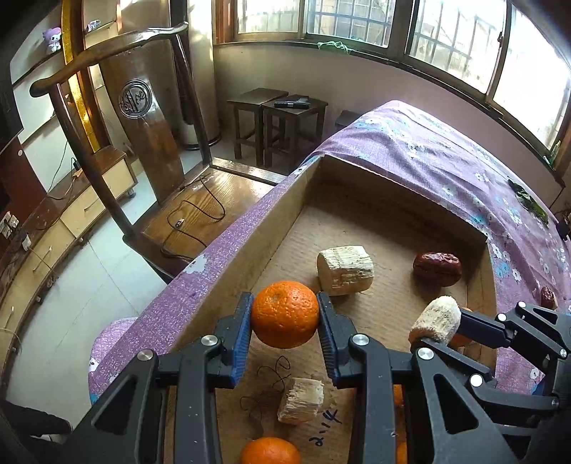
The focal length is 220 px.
Depth-wise, of the orange at <284, 314> and the spot at pixel <350, 314>, the nearer is the orange at <284, 314>.
The estimated depth of the spot at pixel <244, 425> from the camera is four inches.
The spot at pixel <331, 152> and the cardboard tray at <228, 271> differ in depth, and the closer of them is the cardboard tray at <228, 271>.
The cardboard tray at <228, 271> and the orange at <284, 314> sit about two inches from each other.
Measured from the camera, the spot at pixel <326, 306> is four inches away.
The spot at pixel <348, 145> has a depth from the camera of twelve inches.
The camera sees the spot at pixel <326, 316> at a depth of four inches.
